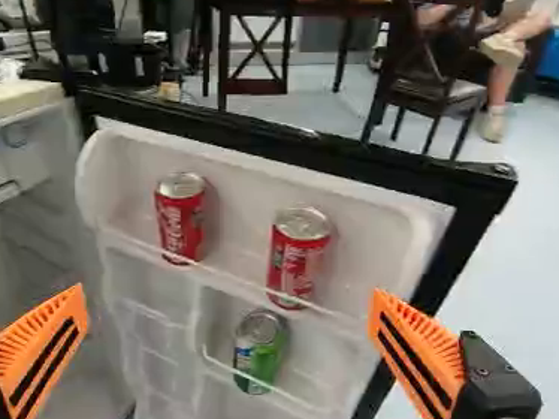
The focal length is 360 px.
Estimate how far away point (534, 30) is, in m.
2.371
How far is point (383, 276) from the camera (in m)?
0.354
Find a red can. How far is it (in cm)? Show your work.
Pixel: (302, 228)
Opposite edges: (283, 292), (308, 207)
Size in pixels = √((308 − 283)² + (292 − 207)²) = 89 px
Real size ≈ 9.0 cm
Depth = focal length × real size ÷ size in pixels = 360 × 9.0 ÷ 89 = 36.4 cm
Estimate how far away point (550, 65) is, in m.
3.144
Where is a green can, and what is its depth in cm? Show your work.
Pixel: (259, 332)
Opposite edges: (235, 350), (283, 353)
Size in pixels = √((283 − 235)² + (353 − 350)²) = 48 px
Real size ≈ 6.2 cm
Depth = focal length × real size ÷ size in pixels = 360 × 6.2 ÷ 48 = 46.5 cm
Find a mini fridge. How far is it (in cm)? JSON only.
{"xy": [50, 208], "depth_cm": 61.1}
